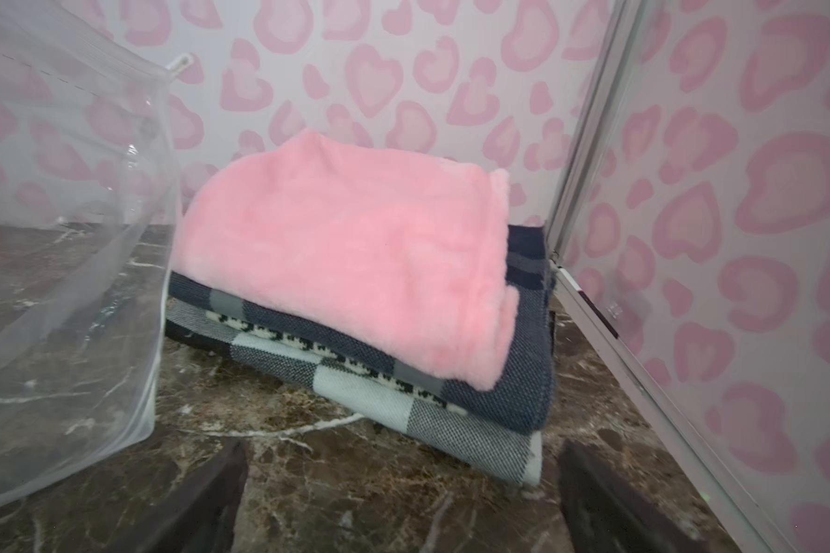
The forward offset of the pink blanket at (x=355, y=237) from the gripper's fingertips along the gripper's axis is 0.11 m.
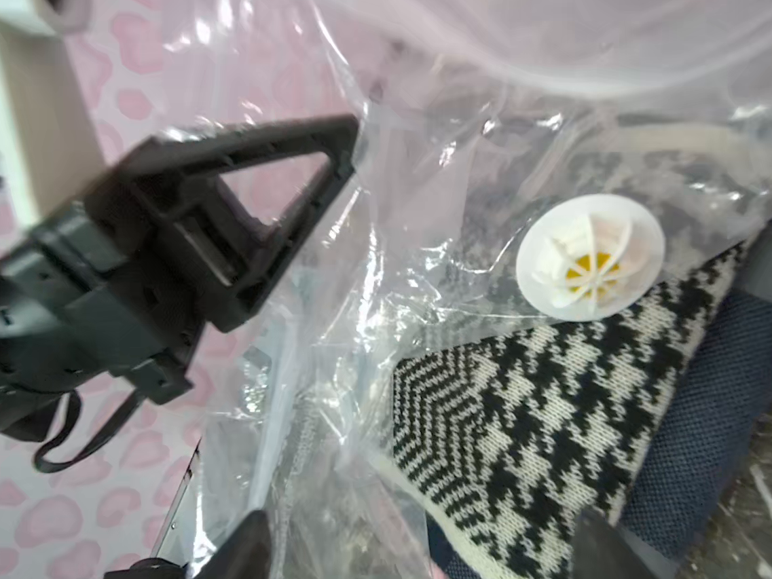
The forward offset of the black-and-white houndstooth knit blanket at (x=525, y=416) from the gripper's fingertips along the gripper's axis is 0.11 m.
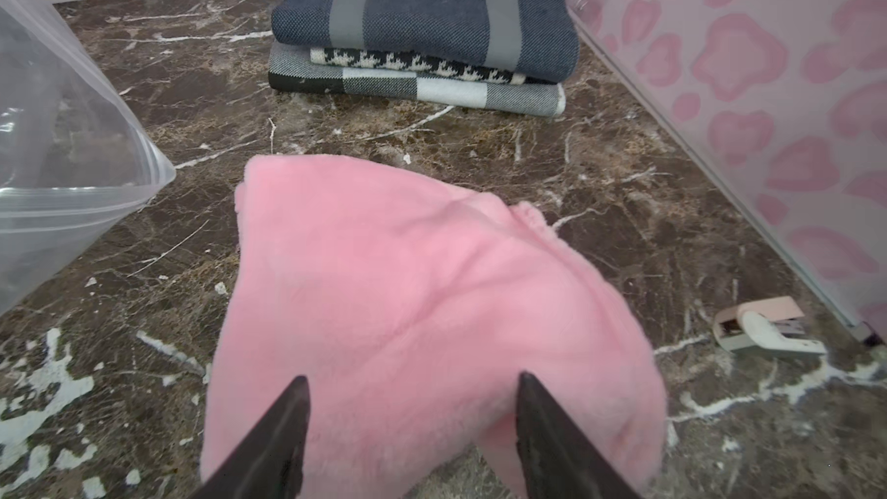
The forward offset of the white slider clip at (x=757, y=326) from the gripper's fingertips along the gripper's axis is 0.12 m.
